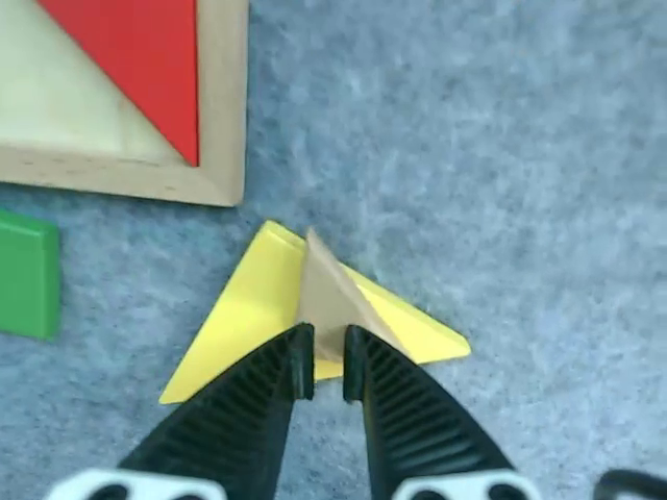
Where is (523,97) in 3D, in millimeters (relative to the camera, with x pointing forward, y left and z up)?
(116, -44, 38)

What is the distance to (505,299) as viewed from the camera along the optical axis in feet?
0.453

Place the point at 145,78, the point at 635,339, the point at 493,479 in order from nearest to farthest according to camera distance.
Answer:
the point at 493,479, the point at 145,78, the point at 635,339

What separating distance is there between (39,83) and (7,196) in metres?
0.034

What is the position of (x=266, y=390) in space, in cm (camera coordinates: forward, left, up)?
(9.8, 1.6, -2.9)

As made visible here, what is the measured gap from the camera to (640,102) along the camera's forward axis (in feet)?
0.381

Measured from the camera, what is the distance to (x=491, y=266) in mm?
134

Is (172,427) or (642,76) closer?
(172,427)

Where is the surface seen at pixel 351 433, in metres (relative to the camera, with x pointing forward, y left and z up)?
(0.159, -0.002, -0.062)

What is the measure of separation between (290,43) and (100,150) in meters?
0.055

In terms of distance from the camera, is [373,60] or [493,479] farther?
[373,60]

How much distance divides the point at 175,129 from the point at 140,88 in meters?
0.012

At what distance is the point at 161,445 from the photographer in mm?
82

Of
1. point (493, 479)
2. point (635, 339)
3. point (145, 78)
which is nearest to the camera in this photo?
point (493, 479)

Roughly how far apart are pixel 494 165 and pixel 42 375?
154 mm

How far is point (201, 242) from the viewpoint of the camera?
133 millimetres

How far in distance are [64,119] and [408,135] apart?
0.284 ft

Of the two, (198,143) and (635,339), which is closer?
(198,143)

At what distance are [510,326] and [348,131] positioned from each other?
7.5cm

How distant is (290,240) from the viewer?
0.126 meters

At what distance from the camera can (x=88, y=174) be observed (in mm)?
117

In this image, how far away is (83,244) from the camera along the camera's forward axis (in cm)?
13.4

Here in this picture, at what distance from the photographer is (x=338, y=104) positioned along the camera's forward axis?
11.8cm
